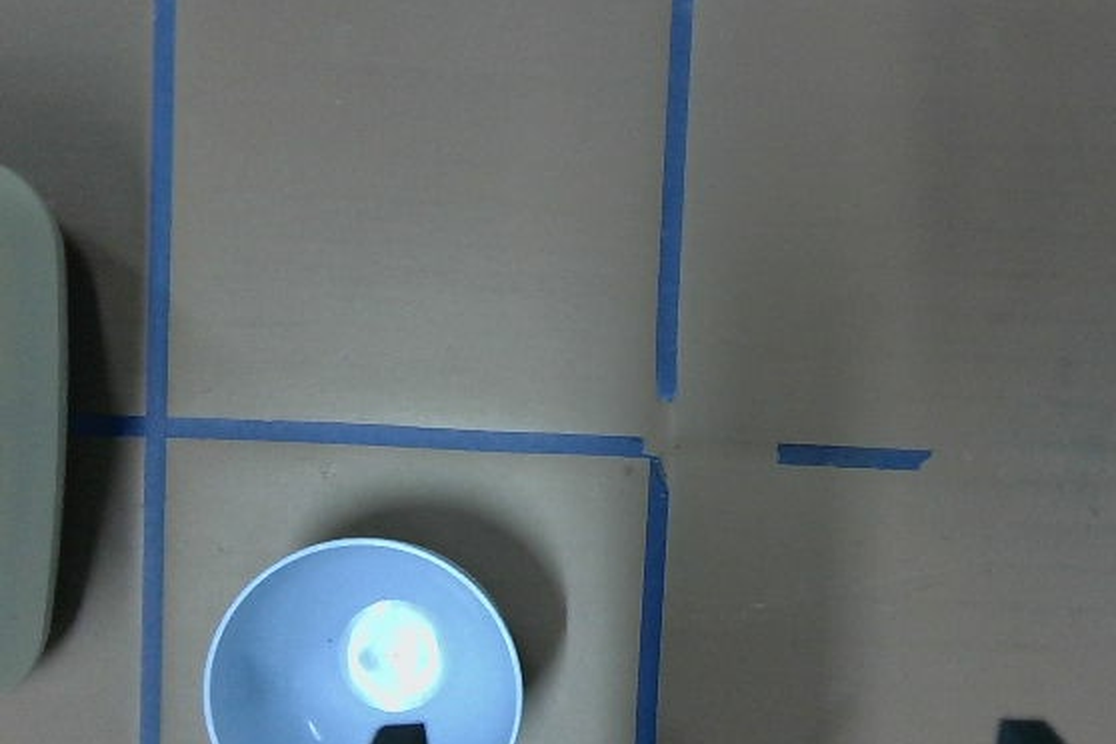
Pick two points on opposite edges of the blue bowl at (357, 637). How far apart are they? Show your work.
Real span: about 13.6 cm
Edges: (204, 695), (521, 680)
Span in the image = sqrt((521 - 204)^2 + (695 - 680)^2) = 317 px
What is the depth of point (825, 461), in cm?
44.5
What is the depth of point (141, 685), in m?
0.451
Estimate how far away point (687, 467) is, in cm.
44.5
